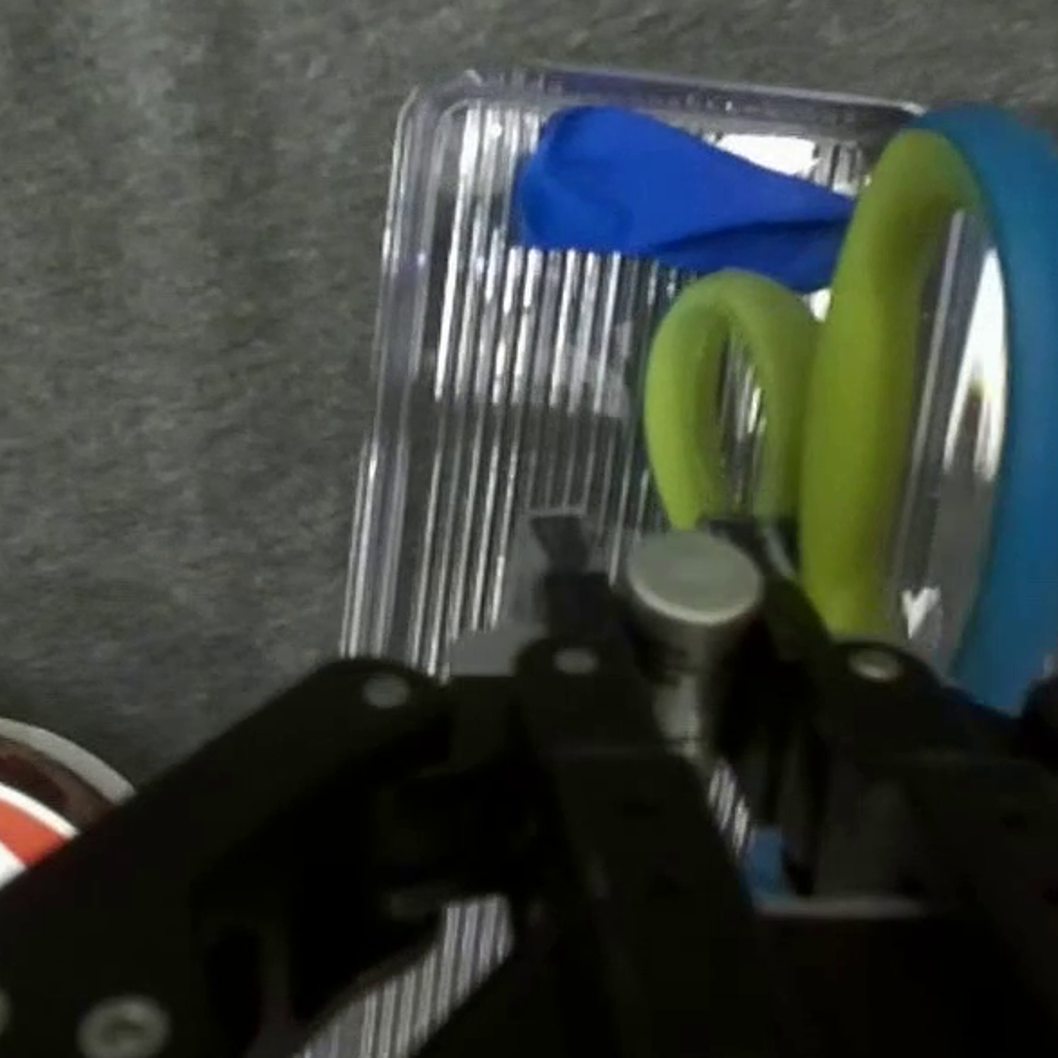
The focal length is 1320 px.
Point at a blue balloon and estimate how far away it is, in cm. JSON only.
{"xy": [654, 190], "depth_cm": 21.6}
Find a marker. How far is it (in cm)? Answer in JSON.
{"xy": [697, 582], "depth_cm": 14.4}
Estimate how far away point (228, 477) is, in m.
0.236
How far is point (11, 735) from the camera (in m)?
0.238
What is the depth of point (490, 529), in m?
0.238
